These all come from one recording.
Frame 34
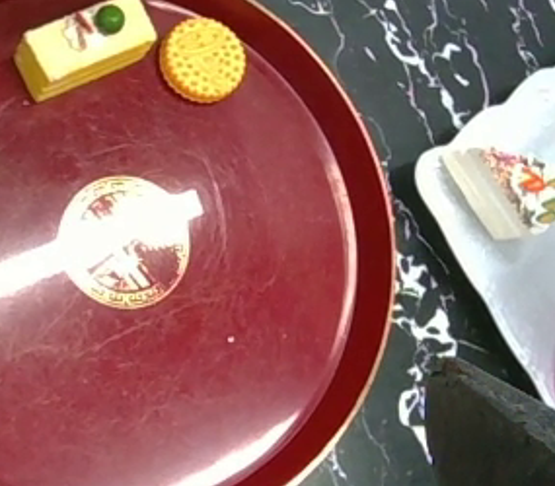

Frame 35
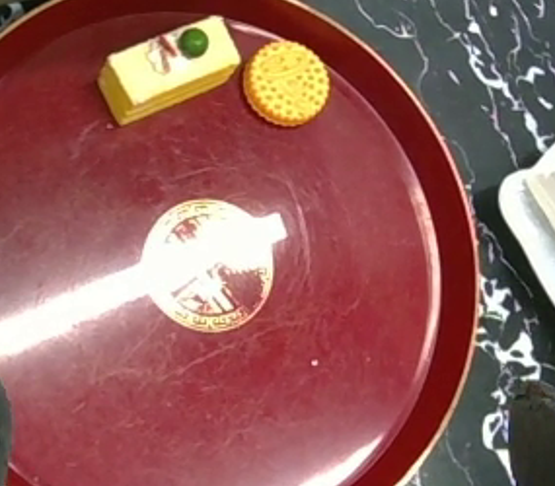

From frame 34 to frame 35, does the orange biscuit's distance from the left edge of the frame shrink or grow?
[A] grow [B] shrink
[A]
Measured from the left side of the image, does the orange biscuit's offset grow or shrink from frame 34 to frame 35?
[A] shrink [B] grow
[B]
